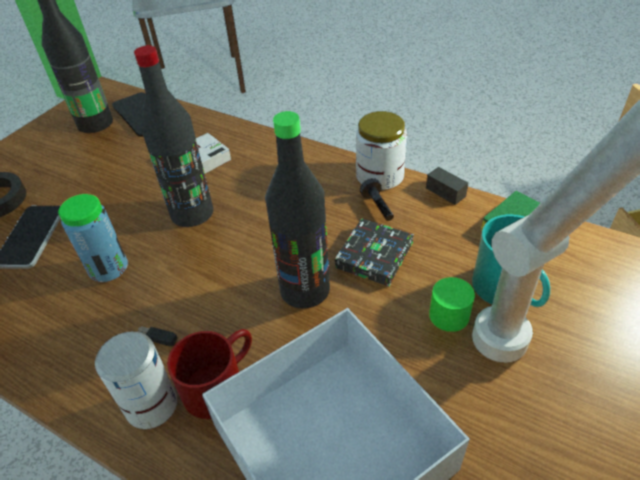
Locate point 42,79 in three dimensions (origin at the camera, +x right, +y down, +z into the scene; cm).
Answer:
(-146.5, -84.7, 294.9)

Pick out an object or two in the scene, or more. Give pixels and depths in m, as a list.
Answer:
- phone (29, 237): 0.942 m
- bottle (172, 146): 0.835 m

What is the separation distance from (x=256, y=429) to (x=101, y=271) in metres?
0.354

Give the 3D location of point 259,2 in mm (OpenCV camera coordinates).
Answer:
(-379, -1489, 3502)

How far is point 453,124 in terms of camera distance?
8.110ft

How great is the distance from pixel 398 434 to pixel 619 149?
40.7cm

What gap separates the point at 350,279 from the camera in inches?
33.55

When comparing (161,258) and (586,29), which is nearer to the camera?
(161,258)

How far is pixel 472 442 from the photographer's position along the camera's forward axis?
665mm

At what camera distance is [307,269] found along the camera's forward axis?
75.7 centimetres

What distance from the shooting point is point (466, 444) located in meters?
0.592

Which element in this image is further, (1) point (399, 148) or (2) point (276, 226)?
(1) point (399, 148)

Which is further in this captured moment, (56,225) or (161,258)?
(56,225)

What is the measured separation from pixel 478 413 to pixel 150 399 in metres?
0.397

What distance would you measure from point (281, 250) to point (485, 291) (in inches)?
11.80

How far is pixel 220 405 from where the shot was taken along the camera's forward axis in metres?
0.670

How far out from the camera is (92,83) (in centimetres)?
110.9

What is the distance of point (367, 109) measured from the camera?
102.00 inches
